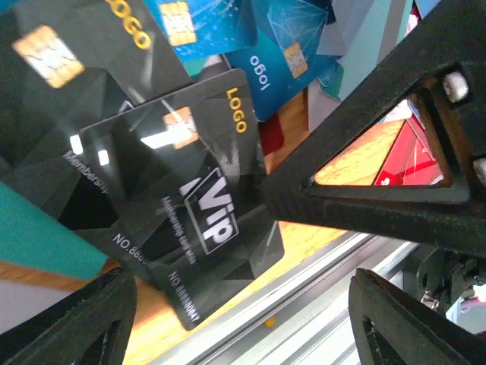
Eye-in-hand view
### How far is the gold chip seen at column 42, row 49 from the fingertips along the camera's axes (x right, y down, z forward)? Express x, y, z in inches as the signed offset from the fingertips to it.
(-1.8, -2.5, -1.1)

